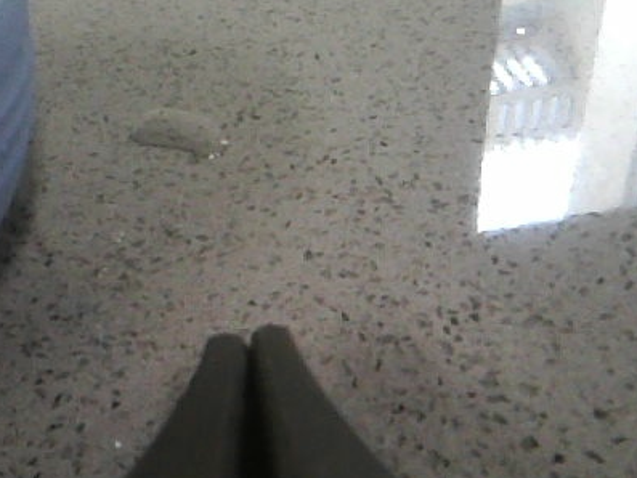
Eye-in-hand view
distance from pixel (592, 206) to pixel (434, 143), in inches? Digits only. 1.7
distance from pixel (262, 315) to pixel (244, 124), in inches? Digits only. 3.0
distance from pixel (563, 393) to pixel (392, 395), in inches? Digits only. 1.2
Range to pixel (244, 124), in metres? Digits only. 0.227
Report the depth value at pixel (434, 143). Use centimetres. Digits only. 21.6
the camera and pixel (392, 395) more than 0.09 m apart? yep
